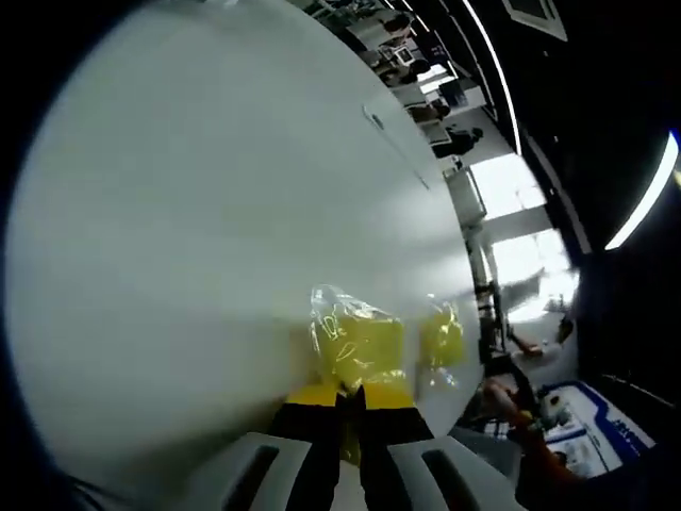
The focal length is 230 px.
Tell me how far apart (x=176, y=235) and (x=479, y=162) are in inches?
215.49

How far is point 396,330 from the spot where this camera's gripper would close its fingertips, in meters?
0.035

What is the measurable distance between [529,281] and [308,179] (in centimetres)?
102.9

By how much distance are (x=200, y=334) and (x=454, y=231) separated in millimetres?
783

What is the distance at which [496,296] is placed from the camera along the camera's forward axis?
2.751 ft

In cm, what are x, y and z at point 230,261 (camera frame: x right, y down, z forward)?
(-5.7, -0.7, 9.5)

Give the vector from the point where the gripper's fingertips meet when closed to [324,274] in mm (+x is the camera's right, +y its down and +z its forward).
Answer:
(-16, -52, 23)

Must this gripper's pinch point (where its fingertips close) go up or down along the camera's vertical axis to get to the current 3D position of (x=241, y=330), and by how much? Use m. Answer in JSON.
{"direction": "up", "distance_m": 0.026}

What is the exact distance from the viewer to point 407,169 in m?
0.411

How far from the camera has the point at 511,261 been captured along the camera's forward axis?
344.1 cm

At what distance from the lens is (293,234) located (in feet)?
0.433

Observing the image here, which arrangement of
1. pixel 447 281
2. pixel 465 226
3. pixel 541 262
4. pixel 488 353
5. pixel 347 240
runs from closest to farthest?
pixel 347 240, pixel 447 281, pixel 488 353, pixel 465 226, pixel 541 262

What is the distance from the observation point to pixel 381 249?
0.730 ft

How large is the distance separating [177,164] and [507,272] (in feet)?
14.786

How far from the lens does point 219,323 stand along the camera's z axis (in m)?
0.084

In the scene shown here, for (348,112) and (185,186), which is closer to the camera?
(185,186)

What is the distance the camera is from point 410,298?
0.253 m

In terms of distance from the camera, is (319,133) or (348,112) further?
(348,112)

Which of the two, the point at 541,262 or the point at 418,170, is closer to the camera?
the point at 418,170

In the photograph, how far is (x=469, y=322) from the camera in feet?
1.918

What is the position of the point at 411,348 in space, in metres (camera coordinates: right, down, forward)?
(0.065, 0.078, 0.232)

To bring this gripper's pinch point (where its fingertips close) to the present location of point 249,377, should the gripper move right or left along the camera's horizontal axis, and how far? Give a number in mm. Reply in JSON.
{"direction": "left", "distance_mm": 44}

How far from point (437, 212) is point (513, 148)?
5.225 m

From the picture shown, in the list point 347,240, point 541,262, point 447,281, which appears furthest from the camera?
point 541,262

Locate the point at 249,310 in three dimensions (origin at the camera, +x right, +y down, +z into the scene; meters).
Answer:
(-0.048, 0.016, 0.098)

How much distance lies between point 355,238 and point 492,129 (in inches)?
236.66

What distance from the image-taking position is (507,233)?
3.548 meters
